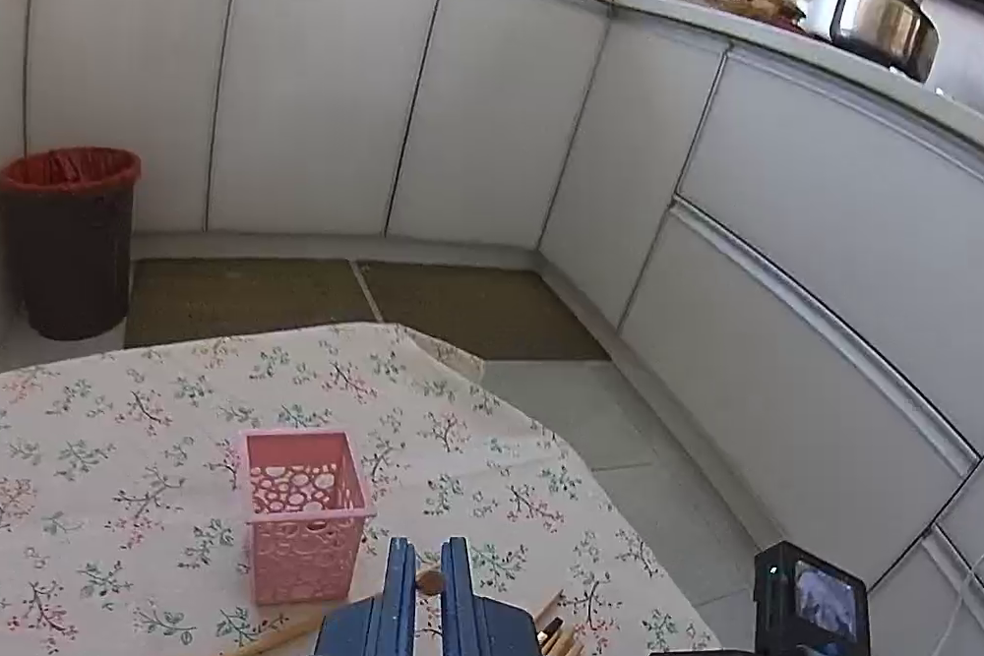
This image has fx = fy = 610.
If only the left half of the picture were blacked out, would the floral cloth at x=79, y=540 be mostly blacked out too?
Options: no | yes
yes
In photo terms, if a rope tied to the pink perforated basket at x=325, y=522 is pulled rightwards, does the pink perforated basket at x=325, y=522 move toward the centre or away from the centre?
Options: away from the centre | toward the centre
toward the centre
Turning the photo upside down by spinning it 180 degrees, on which side would the floral cloth at x=79, y=540 appear, left or right?
Options: left | right
right
